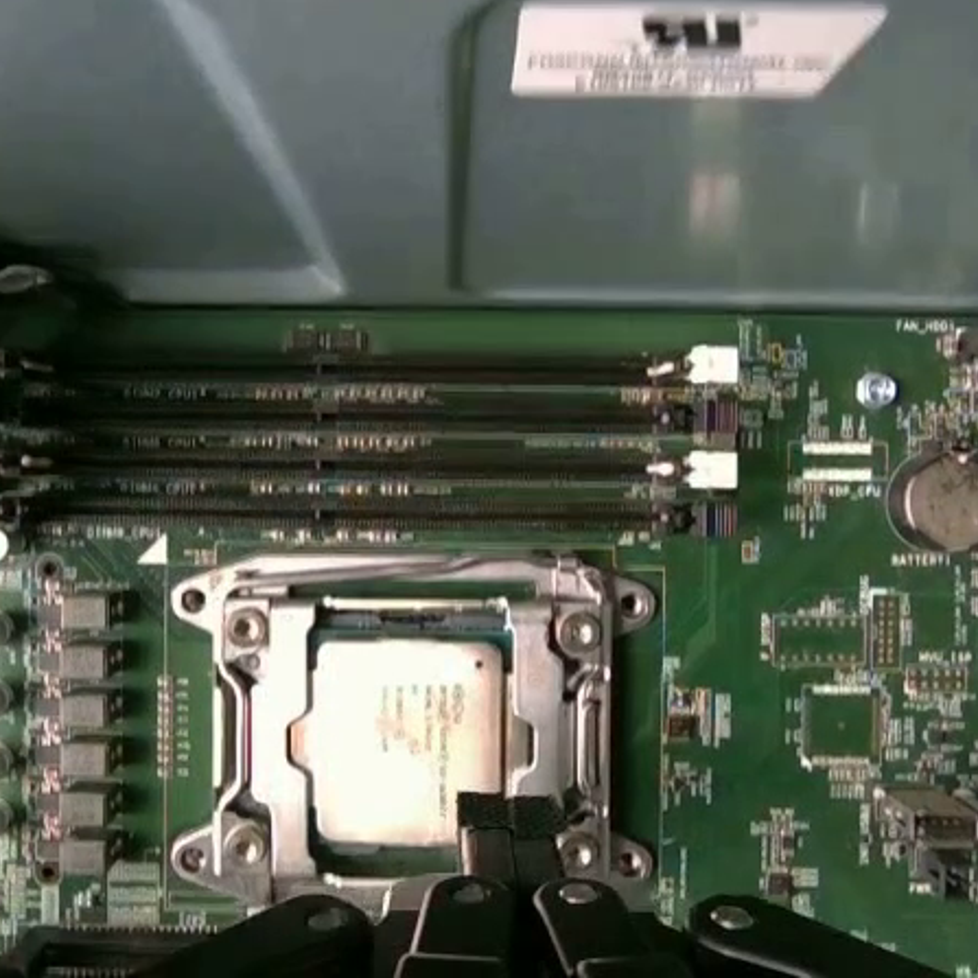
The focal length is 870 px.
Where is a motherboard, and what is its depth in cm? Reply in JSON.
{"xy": [154, 615], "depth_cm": 18.6}
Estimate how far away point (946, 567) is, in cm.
18.5
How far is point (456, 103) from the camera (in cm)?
8.7
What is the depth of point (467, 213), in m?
0.12
